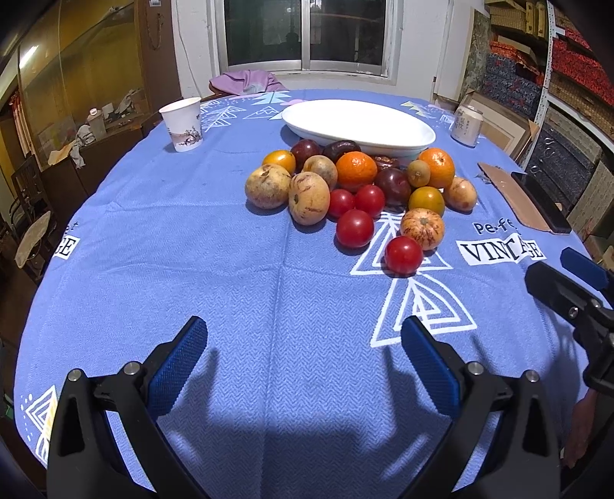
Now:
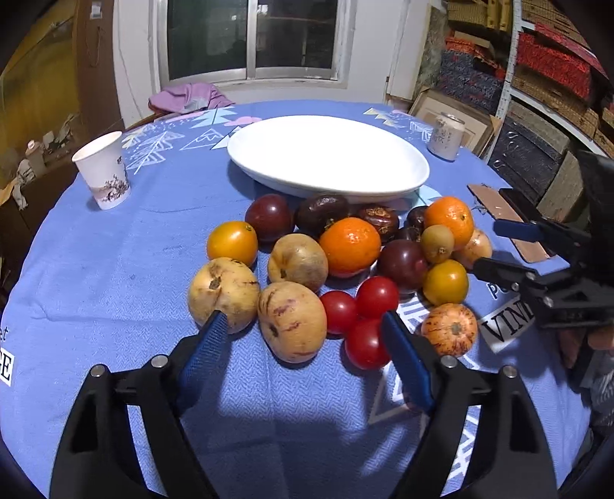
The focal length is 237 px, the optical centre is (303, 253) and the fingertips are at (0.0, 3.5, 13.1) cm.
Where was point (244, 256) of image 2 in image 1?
[285, 167]
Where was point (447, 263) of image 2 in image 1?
[426, 187]
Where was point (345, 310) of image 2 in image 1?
[344, 198]
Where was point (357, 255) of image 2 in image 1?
[358, 172]
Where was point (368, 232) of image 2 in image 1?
[367, 160]
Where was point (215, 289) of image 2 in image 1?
[264, 176]
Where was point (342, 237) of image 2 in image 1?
[349, 160]
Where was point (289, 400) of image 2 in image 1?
[297, 247]
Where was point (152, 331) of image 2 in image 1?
[215, 210]
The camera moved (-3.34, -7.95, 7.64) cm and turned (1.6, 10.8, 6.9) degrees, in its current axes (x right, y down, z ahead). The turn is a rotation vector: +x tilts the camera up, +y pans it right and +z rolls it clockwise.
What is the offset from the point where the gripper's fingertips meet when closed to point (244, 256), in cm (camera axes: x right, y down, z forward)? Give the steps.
Same point in image 1: (285, 167)
Lens distortion: too large to triangulate
Depth by eye ≈ 15.5 cm
Right of the camera ≈ -4.0 cm
Down from the camera ≈ 0.3 cm
From the fingertips = (right, down, depth) - fingertips = (-4.0, 0.3, 15.5) - (0.0, 3.5, 13.1) = (-4.0, -3.2, 2.4) cm
Between the fingers? no
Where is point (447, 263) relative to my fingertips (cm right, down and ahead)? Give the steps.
Same point in image 1: (426, 187)
Lens distortion: noticeable, but triangulation still works here
With the camera's turn undone = (426, 187) rotated by (-1.6, -10.8, -6.9) degrees = (366, 188)
Disparity in x = 366 - 447 = -81 px
Pixels from centre = 366 - 303 = 63 px
Depth = (focal length · move right - pixels from centre · move ahead) / disparity = (237 · (-3.34) - 63 · 7.64) / (-81) = (-791.58 - 481.32) / (-81) = -1272.9 / (-81) = 15.7 cm
Right of the camera ≈ 11.0 cm
Down from the camera ≈ 0.8 cm
From the fingertips = (right, down, depth) - fingertips = (11.0, 0.8, 15.7) - (0.0, 3.5, 13.1) = (11.0, -2.7, 2.6) cm
Between the fingers? no
